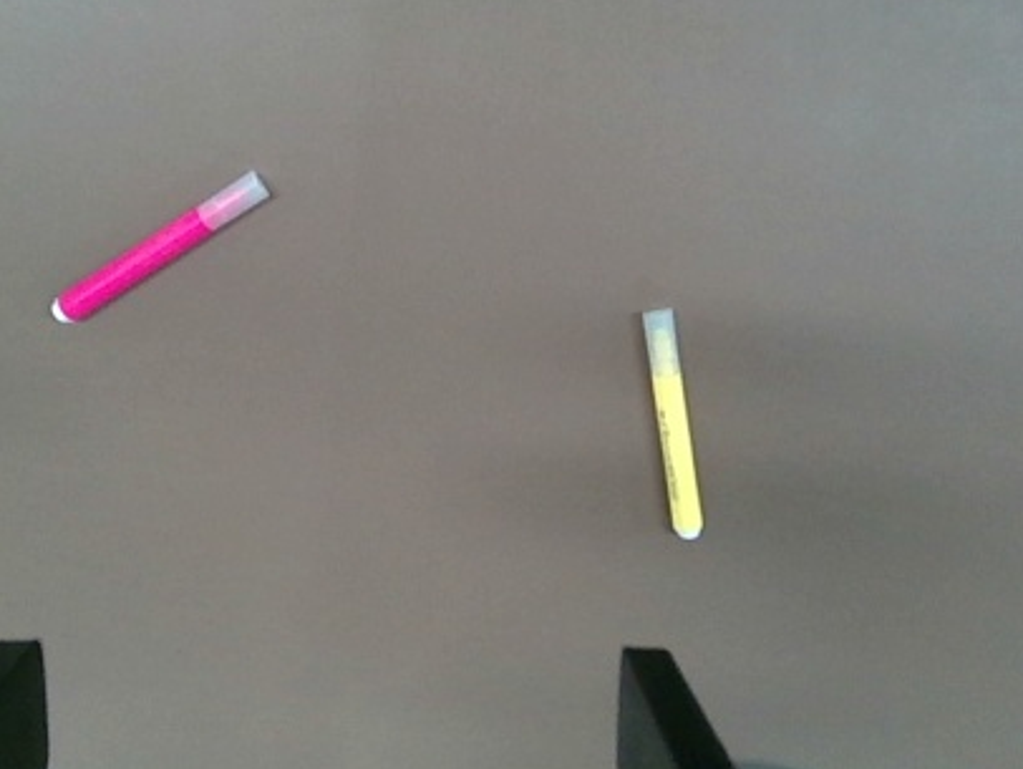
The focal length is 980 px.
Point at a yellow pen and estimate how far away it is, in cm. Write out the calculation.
Position in the image: (661, 321)
Opposite edges: (657, 312), (690, 537)
Size in the image = √((690 − 657)² + (537 − 312)²) = 227 px
Real size ≈ 13.1 cm
Distance = focal length × real size ÷ size in the image = 980 × 13.1 ÷ 227 = 56.6 cm
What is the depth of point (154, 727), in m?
0.590
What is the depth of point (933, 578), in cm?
56.3
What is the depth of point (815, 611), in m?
0.568
